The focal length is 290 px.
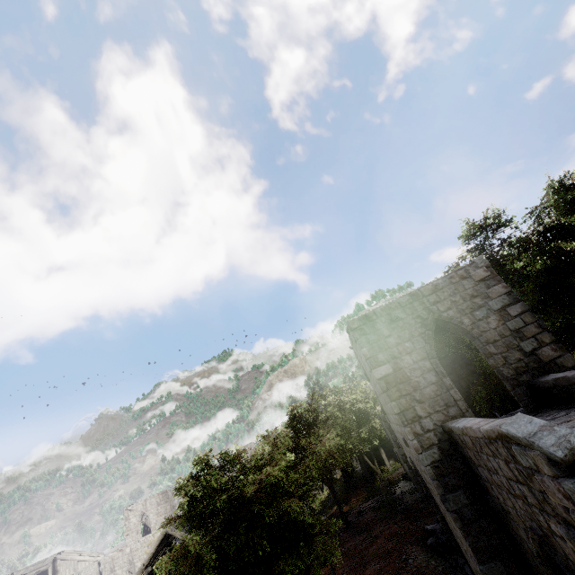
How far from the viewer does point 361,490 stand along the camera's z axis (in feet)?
96.4

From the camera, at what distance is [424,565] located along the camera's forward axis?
1245cm

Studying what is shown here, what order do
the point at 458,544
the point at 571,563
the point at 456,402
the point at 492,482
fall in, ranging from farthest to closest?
the point at 458,544 → the point at 456,402 → the point at 492,482 → the point at 571,563

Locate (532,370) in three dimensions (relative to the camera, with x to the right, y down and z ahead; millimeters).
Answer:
(8163, 2771, 9586)

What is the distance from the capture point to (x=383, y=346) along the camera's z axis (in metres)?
11.0

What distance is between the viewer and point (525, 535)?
22.3ft

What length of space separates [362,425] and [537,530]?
900 inches

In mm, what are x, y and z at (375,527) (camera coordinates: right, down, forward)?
(5184, 14224, 17016)

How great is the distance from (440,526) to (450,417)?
8374 mm

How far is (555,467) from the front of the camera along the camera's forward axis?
4.24m

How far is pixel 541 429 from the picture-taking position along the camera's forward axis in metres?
4.51

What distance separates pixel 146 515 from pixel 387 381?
4789cm

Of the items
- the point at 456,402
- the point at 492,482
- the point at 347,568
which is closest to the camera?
the point at 492,482

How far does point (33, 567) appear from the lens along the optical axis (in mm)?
39969

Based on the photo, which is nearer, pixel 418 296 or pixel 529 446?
pixel 529 446

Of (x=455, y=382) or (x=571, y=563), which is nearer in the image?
(x=571, y=563)

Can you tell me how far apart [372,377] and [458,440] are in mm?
4178

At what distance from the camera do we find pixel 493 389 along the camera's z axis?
1312 cm

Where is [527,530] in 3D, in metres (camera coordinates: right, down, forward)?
(5.43, 5.49, 6.50)

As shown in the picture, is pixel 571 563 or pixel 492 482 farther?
pixel 492 482

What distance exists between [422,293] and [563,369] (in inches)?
190

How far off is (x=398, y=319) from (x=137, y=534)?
5003 centimetres

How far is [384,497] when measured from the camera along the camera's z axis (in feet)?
66.7
